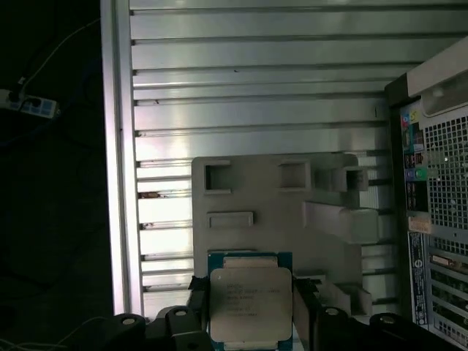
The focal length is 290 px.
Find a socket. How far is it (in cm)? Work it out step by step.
Location: (46, 110)
Edges: (25, 113), (29, 95)
Span in the image = sqrt((29 - 25)^2 + (113 - 95)^2) = 18 px
Real span ≈ 7.2 cm
Distance from the camera = focal length * real span / span in the image = 290 * 7.2 / 18 = 116.0 cm
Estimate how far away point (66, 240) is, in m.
1.15
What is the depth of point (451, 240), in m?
0.32
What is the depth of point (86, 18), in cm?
117.4
